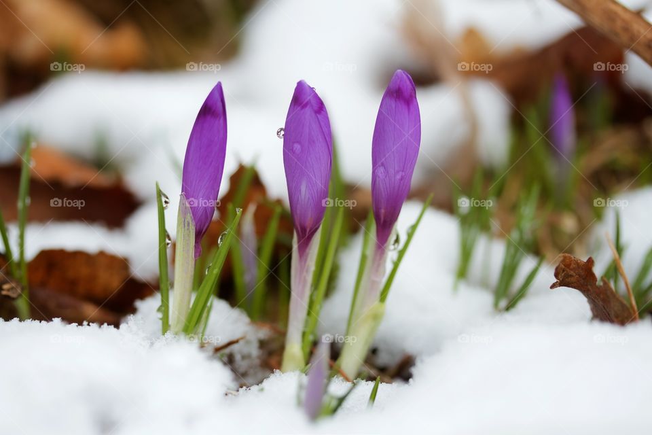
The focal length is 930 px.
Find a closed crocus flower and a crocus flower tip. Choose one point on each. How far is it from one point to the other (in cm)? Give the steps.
Closed crocus flower: pixel (384, 206), depth ≈ 26.0 cm
Crocus flower tip: pixel (206, 162), depth ≈ 24.3 cm
Offset in the image plane ≈ 4.9 cm
Depth offset = 26.0 - 24.3 = 1.7 cm
Distance = sqrt(offset in the image plane^2 + depth offset^2) = sqrt(4.9^2 + 1.7^2) = 5.2 cm
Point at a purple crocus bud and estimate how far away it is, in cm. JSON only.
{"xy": [303, 202], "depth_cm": 25.3}
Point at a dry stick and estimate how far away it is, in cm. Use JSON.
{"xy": [623, 277], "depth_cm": 27.7}
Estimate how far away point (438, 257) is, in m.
0.35
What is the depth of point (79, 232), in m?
0.37
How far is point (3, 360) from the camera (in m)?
0.23
